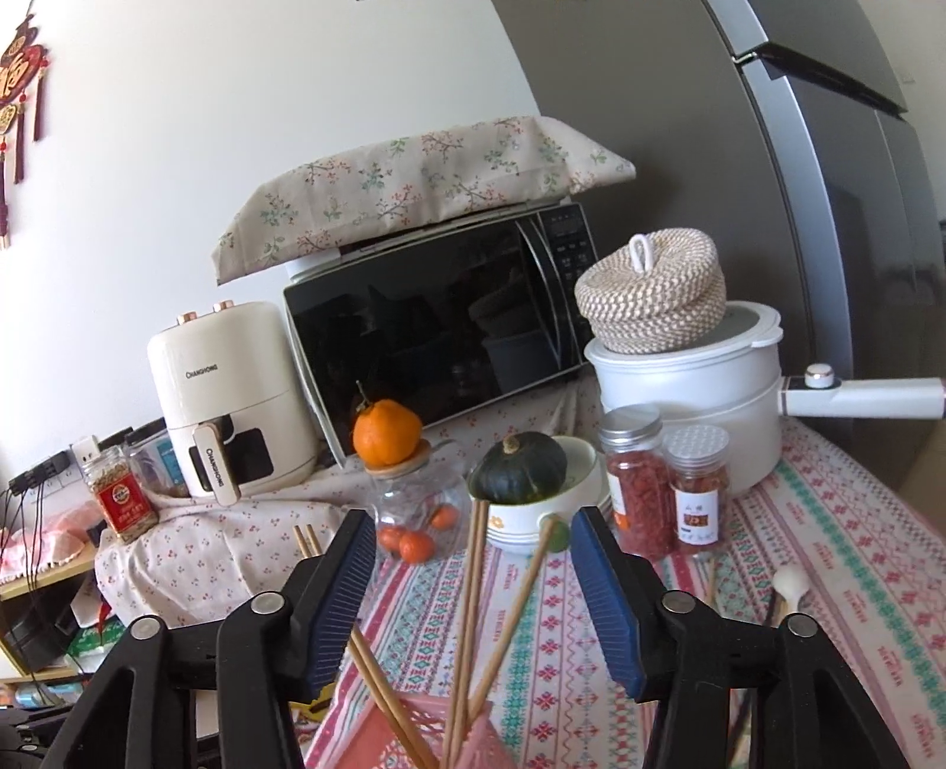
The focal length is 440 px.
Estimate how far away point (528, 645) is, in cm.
33.4
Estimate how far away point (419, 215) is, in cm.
53.4
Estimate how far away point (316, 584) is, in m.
0.079
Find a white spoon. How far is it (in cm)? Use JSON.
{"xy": [790, 580], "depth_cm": 26.9}
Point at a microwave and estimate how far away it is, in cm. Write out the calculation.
Position in the image: (448, 319)
Endpoints: (415, 230), (484, 403)
Apparent size = sqrt((484 - 415)^2 + (403 - 230)^2) = 186 px
True size ≈ 26.2 cm
Distance = focal length * true size / apparent size = 440 * 26.2 / 186 = 62.0 cm
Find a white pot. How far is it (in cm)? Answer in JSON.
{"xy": [727, 383], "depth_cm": 36.9}
